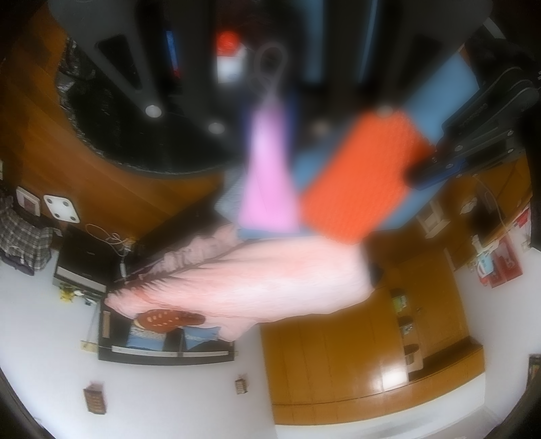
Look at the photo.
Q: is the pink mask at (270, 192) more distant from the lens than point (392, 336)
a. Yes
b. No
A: b
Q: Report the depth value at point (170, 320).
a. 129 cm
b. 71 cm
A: a
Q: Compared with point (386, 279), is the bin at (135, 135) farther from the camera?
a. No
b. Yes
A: a
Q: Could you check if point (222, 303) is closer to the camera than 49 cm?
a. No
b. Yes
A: a
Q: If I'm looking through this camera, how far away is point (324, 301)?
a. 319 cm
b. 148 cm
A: b
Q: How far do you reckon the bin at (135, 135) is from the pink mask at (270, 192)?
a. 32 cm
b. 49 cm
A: a
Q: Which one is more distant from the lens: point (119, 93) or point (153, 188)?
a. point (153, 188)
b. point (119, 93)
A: a
